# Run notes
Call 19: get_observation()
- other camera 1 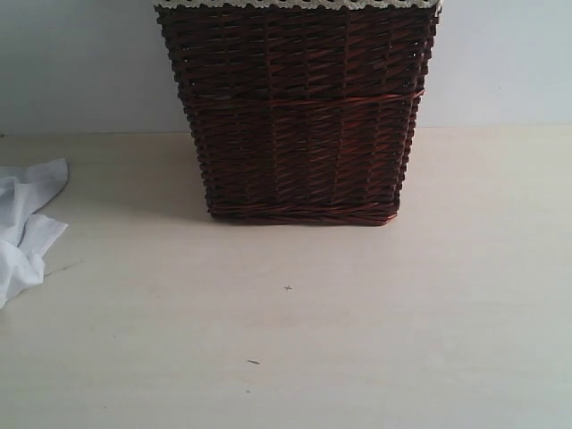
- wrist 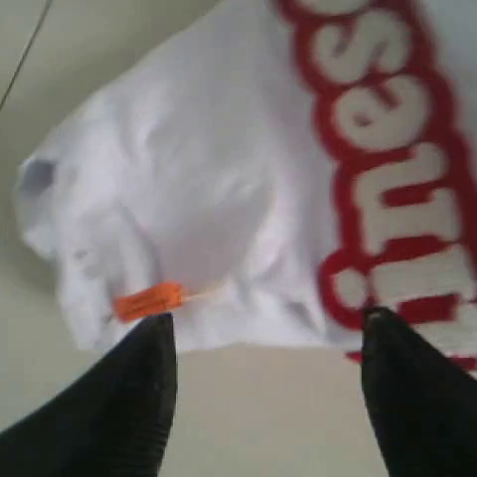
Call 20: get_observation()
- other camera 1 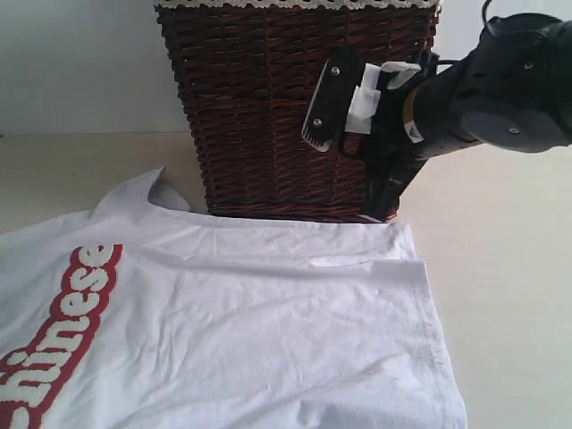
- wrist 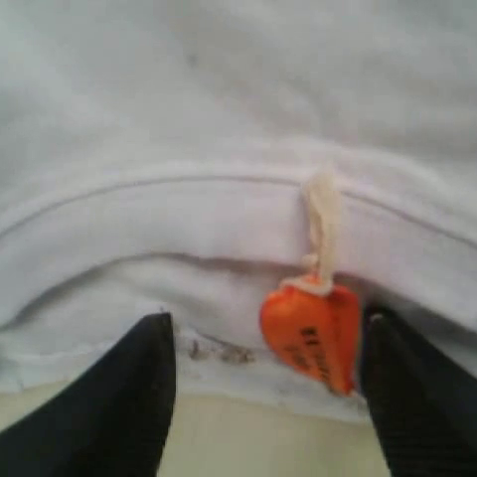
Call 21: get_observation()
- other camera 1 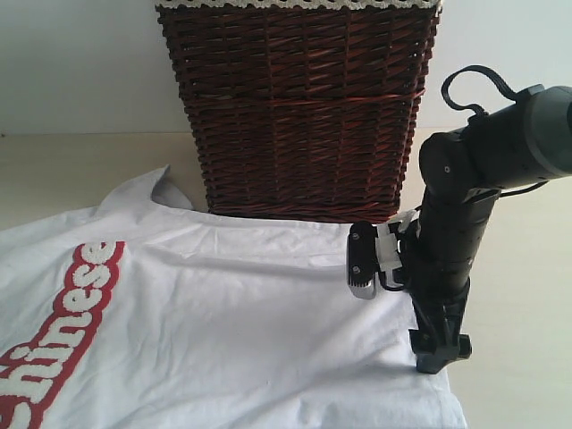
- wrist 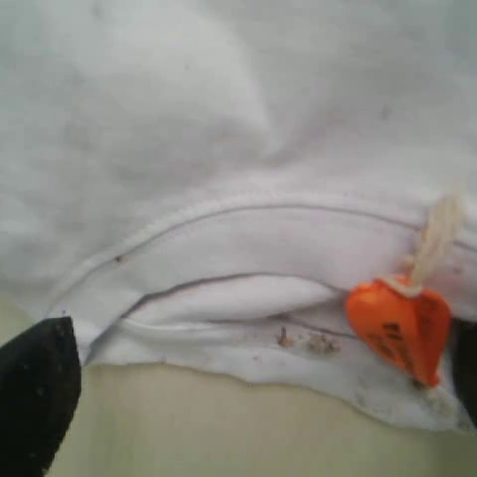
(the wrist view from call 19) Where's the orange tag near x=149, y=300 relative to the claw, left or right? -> left
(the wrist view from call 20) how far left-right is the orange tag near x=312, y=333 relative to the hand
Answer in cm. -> 1cm right
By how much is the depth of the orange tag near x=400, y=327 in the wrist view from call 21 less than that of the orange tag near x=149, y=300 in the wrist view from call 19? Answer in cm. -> 14cm
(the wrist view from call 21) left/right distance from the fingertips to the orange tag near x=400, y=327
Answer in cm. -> 3cm right
